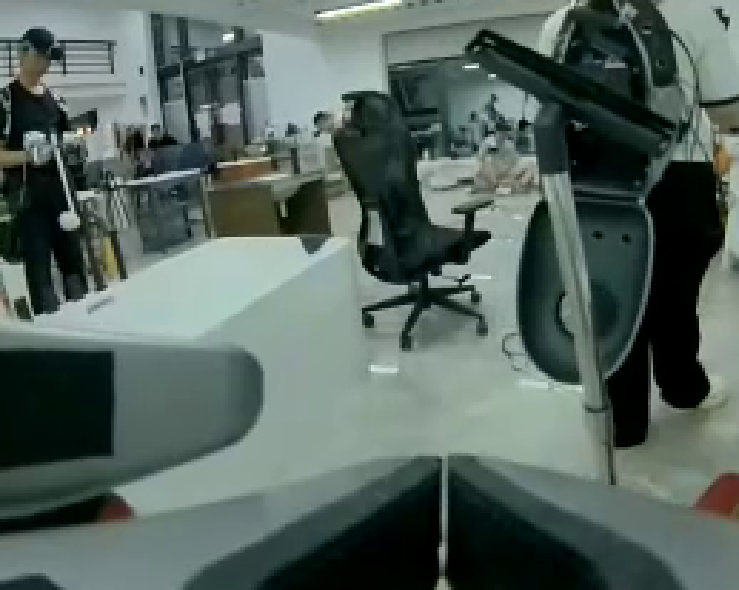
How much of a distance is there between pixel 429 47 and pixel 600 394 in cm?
502.1

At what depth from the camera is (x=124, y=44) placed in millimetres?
4508

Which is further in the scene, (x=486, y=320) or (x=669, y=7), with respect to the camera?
(x=486, y=320)

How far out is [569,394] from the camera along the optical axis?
146.0 cm

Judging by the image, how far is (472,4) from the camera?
163.83 inches

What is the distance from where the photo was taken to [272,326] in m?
1.304

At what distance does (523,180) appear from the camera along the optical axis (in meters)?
5.103

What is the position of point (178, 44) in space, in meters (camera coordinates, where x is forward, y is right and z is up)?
(4.551, -2.388, 2.896)

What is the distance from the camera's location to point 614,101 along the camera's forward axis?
399 millimetres

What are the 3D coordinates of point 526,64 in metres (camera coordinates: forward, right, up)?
(0.436, 0.178, 0.270)

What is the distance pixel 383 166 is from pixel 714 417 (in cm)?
156.0

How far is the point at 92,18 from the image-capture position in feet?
14.129

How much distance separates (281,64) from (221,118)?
3.084 ft

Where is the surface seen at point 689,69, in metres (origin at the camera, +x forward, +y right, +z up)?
(0.725, 0.714, 0.504)

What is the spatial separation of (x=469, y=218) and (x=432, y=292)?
47.2 cm

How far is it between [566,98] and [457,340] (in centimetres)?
162.5

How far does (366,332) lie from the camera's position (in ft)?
7.188

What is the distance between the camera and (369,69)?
460.0cm

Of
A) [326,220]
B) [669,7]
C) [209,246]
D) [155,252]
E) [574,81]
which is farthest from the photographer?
[155,252]

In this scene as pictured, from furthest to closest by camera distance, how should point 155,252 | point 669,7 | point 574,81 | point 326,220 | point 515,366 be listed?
point 155,252 > point 326,220 > point 515,366 > point 669,7 > point 574,81

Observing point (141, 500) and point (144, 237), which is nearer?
point (141, 500)

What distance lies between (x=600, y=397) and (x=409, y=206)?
53.05 inches
